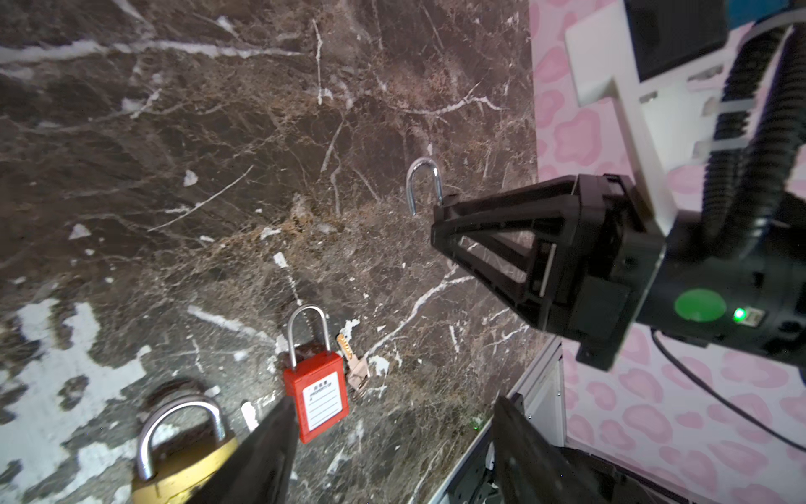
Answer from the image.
> A mislabeled point sits on the small key near (359, 368) although it was supposed to mark the brass padlock near (166, 484). Is the mistake an offset to the left or right?
right
> If the image were mirrored left-to-right, which side would the small key near (359, 368) be on relative to the brass padlock near (166, 484), left or right?
left
> Quick one, camera's view: which side of the red padlock near (315, 380) is closer to the gripper, right or left?
right
> When packing items in order from the camera's right side to its left side, would the gripper be packed before the red padlock near (315, 380)?
yes
